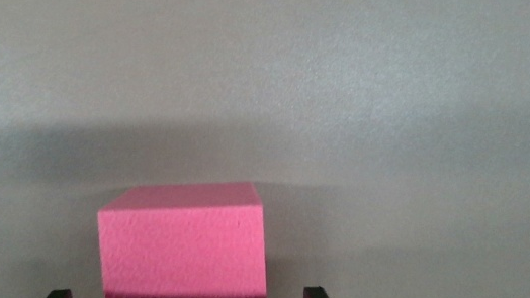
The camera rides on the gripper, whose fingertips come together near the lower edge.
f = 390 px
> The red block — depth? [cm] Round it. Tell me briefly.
I'd estimate 14 cm.
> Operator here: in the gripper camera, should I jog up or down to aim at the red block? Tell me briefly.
Head up to aim at the red block.
